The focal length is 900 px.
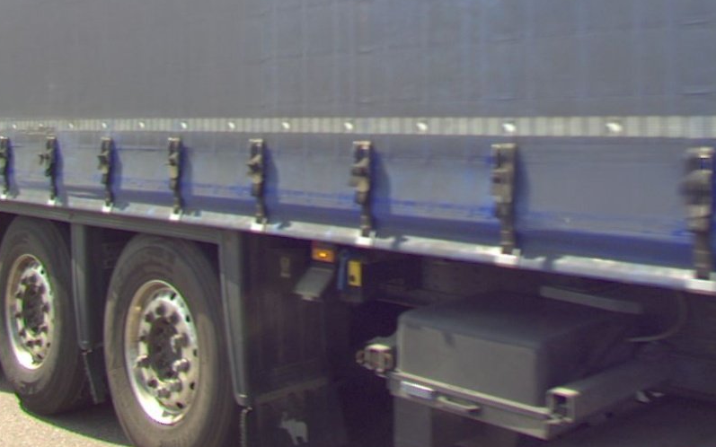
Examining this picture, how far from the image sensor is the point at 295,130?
3.04 meters

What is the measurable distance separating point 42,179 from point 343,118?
2.17 metres

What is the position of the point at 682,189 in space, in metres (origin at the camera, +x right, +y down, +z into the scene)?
(0.75, -0.08, 2.04)

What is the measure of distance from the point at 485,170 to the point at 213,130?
129 cm

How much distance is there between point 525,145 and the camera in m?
2.36

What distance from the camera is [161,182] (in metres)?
3.69

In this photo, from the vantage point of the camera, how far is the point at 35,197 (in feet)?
14.8

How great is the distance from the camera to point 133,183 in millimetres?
3767

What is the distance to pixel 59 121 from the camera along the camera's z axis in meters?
4.34

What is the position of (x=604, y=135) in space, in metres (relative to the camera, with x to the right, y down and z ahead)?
(0.61, -0.21, 2.19)

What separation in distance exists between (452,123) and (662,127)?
2.16 feet

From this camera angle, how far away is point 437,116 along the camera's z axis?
2.60 meters

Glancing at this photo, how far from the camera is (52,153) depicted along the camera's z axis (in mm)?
4385

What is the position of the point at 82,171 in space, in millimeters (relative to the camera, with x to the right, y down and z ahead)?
(-1245, -239, 4131)

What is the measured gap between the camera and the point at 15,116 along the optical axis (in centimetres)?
467
